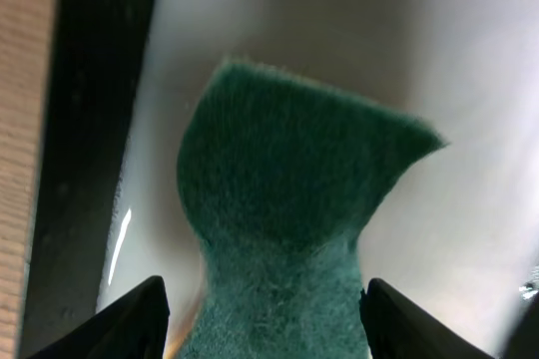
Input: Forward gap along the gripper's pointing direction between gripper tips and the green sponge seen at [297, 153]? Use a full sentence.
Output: The forward offset of the green sponge seen at [297, 153] from the gripper's fingertips along the gripper's pointing direction is 0.4 in.
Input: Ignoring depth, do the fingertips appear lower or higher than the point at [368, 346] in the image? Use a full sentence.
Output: In the image, the fingertips appear higher than the point at [368, 346].
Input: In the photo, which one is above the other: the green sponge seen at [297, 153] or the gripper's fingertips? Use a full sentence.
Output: In the photo, the green sponge seen at [297, 153] is above the gripper's fingertips.
